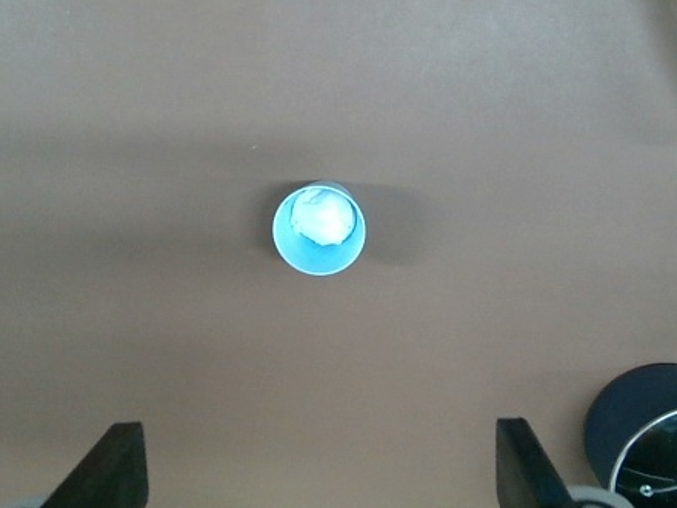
Can you measure the surface at (x=80, y=450) to the surface at (x=77, y=291), in centimetres? A rough figure will do. Format: JSON
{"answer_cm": 18}
How far apart, point to point, are the surface at (x=339, y=417) and the surface at (x=634, y=254), in centimetres? A rough figure will do. Format: JSON
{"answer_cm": 34}
Check whether the distance from the camera to the surface at (x=339, y=417) is below 100 cm. Format: JSON
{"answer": true}
What is the direct line distance between the surface at (x=511, y=39) and the surface at (x=273, y=316), in centimetres? A rough figure will do. Format: JSON
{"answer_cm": 35}
depth from camera for the surface at (x=273, y=316)
(Unit: centimetres) A rough figure will do. Format: JSON
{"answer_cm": 60}
